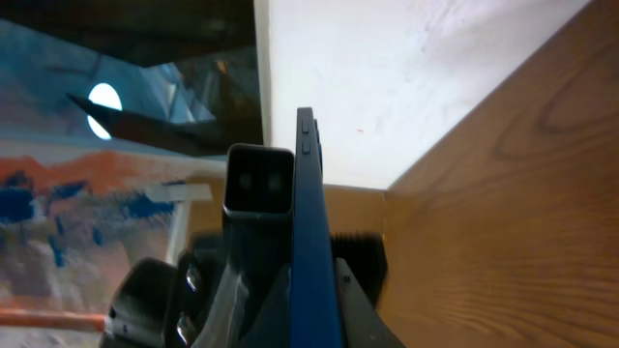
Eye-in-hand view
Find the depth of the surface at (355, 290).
7.8 cm

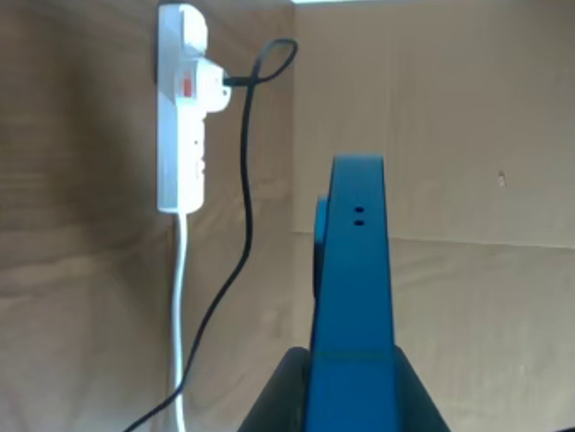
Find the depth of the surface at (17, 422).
40.1 cm

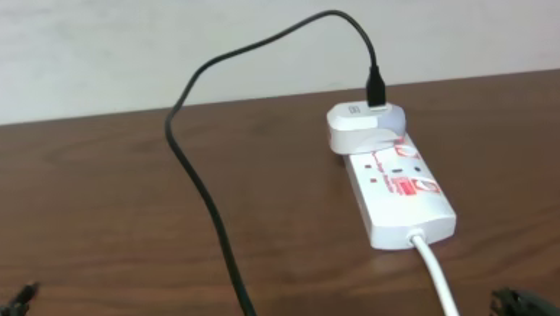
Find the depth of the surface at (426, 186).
37.6 cm

